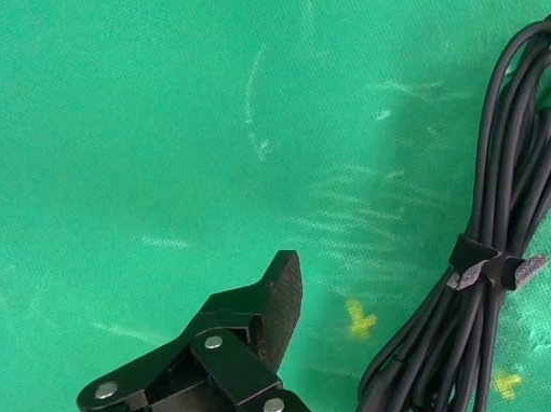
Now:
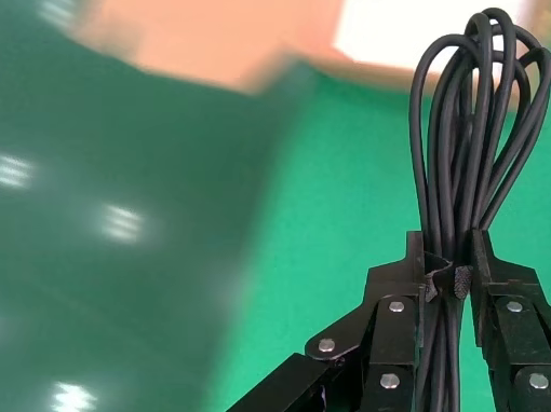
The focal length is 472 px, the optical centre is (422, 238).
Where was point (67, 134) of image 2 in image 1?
out of view
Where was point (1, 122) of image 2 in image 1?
out of view
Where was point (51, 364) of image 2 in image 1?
out of view
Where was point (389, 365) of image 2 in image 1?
on the gripper
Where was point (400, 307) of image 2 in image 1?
on the gripper
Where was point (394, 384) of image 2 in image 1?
on the gripper
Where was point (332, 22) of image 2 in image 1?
out of view
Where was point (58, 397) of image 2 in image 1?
out of view
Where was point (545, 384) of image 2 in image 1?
on the gripper
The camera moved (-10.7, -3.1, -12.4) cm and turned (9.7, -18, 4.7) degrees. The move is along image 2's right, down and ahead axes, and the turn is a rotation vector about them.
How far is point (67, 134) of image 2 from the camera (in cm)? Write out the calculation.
Same point in image 1: out of view, so can't triangulate
Depth by eye ≈ 49.0 cm
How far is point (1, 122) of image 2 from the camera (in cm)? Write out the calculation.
Same point in image 1: out of view, so can't triangulate
Depth by eye ≈ 52.9 cm
